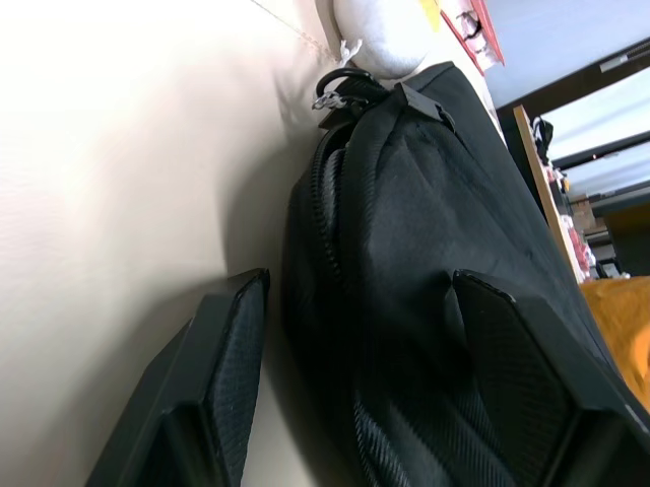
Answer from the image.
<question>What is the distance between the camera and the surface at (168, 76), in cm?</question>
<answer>10.8</answer>
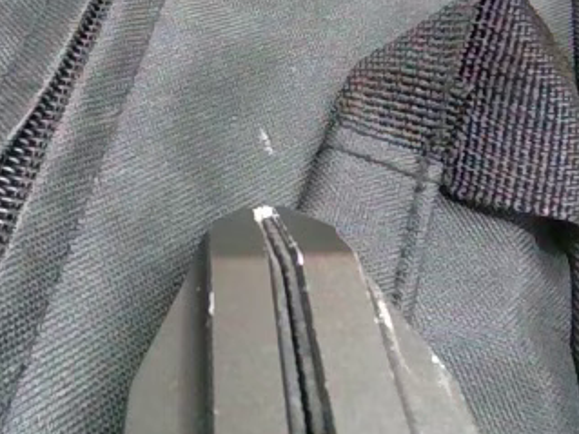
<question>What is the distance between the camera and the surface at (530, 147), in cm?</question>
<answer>12.1</answer>
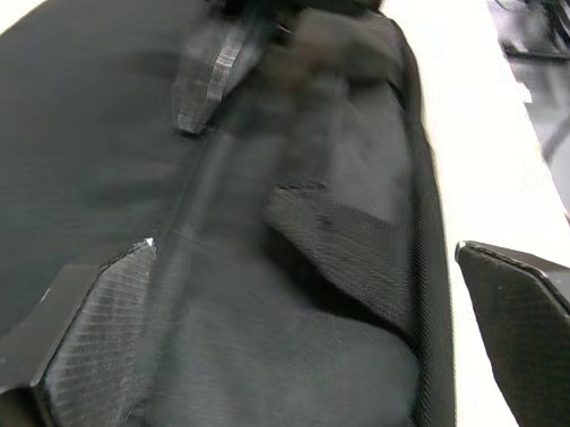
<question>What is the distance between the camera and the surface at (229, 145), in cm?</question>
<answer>22.0</answer>
